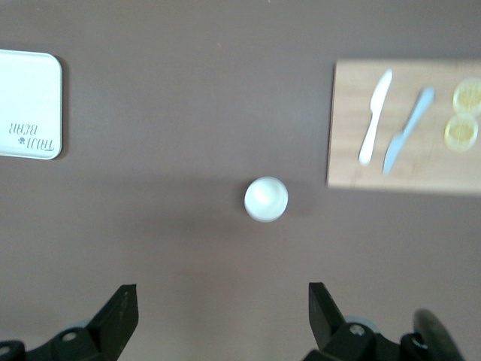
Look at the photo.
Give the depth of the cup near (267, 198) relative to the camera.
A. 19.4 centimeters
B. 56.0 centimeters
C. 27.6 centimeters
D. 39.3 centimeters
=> B
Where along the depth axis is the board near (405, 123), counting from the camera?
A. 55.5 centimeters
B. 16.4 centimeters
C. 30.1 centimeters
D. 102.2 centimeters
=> A
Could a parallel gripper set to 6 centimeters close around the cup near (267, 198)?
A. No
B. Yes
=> A
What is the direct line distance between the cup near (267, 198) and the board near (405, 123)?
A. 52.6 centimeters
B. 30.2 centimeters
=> B
